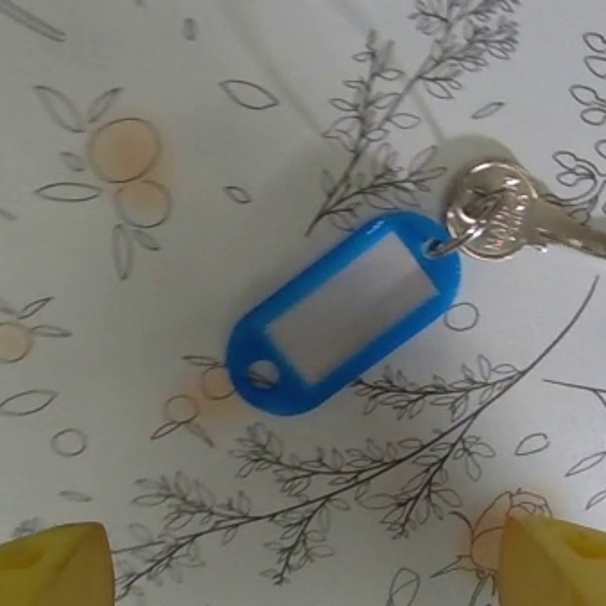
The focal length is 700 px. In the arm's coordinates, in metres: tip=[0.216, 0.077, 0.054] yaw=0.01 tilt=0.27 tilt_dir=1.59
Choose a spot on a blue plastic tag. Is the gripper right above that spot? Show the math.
Blue plastic tag: at (345, 307)
Where the gripper would land: (305, 435)
Error right in the picture ≈ 0.008 m
Error up in the picture ≈ 0.026 m
Picture right, in the arm's axes = (cos(yaw), sin(yaw)) = (cos(0.01), sin(0.01)) = (1.000, 0.010)
Picture up, in the arm's axes = (-sin(yaw), cos(yaw)) = (-0.010, 1.000)
Move = error right × picture right + error up × picture up = 0.008 × (1.000, 0.010) + 0.026 × (-0.010, 1.000) = (0.008, 0.026) m
New position = tip + move = (0.216, 0.077) + (0.008, 0.026) = (0.224, 0.103) m
Distance to move = √(0.008² + 0.026²) = 0.027 m
Lined up (within 0.02 m)? 0.027 ≥ 0.02, so no
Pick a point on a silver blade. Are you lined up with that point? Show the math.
Silver blade: at (563, 226)
Where the gripper would land: (305, 435)
Error right in the picture ≈ 0.048 m
Error up in the picture ≈ 0.040 m
Picture right, in the arm's axes = (cos(yaw), sin(yaw)) = (cos(0.01), sin(0.01)) = (1.000, 0.010)
Picture up, in the arm's axes = (-sin(yaw), cos(yaw)) = (-0.010, 1.000)
Move = error right × picture right + error up × picture up = 0.048 × (1.000, 0.010) + 0.040 × (-0.010, 1.000) = (0.048, 0.040) m
New position = tip + move = (0.216, 0.077) + (0.048, 0.040) = (0.264, 0.117) m
Distance to move = √(0.048² + 0.040²) = 0.062 m
Lined up (within 0.02 m)? 0.062 ≥ 0.02, so no
